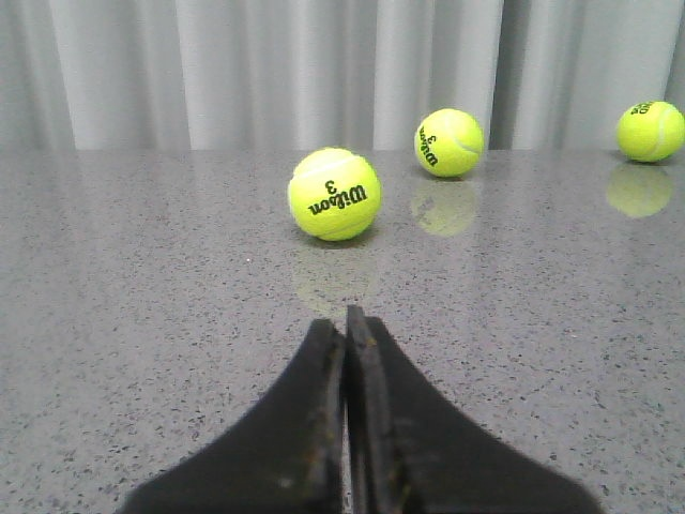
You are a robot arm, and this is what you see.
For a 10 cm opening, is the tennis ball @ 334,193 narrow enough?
Yep
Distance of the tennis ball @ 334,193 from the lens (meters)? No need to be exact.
0.35 m
